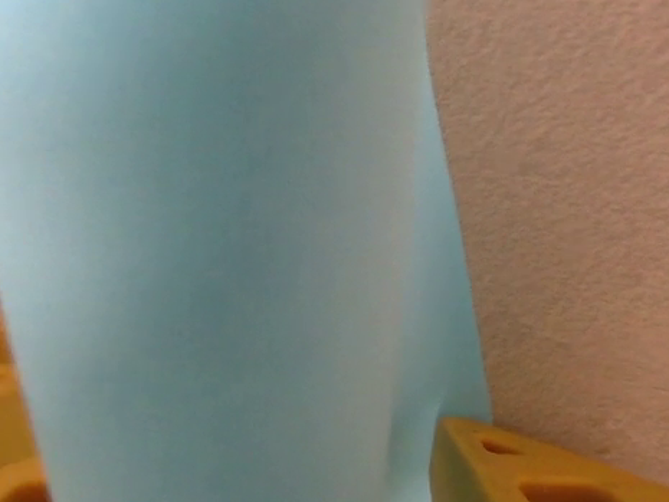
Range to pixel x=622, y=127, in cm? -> Around 6.8 cm
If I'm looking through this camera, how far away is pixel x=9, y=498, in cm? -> Around 6.8 cm
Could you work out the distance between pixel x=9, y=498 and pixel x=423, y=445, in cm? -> Around 6.1 cm
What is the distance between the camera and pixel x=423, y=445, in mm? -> Around 95 mm
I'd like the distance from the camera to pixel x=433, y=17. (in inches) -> Around 2.9 in
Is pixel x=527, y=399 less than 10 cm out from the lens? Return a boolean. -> True
